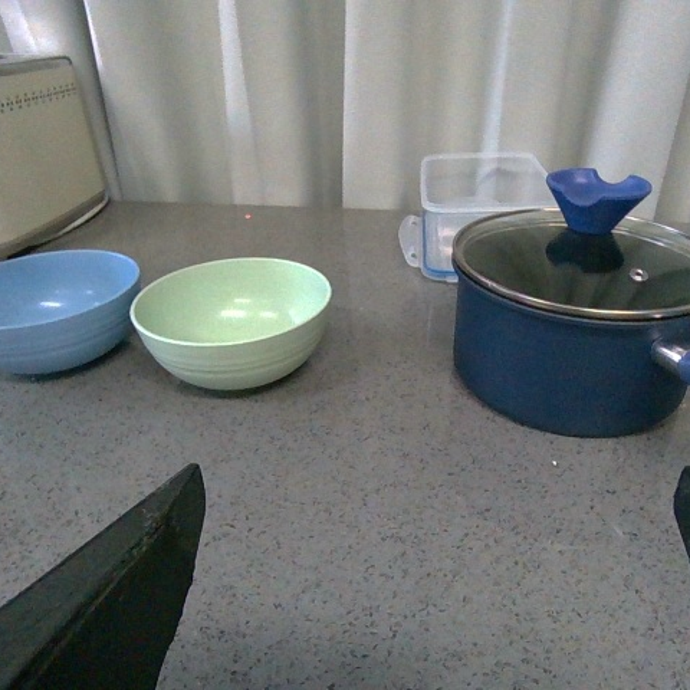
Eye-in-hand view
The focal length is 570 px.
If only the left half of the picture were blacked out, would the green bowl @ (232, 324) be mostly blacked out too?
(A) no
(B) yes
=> (B)
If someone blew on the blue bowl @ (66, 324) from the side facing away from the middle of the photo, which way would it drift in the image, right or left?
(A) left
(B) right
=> (B)
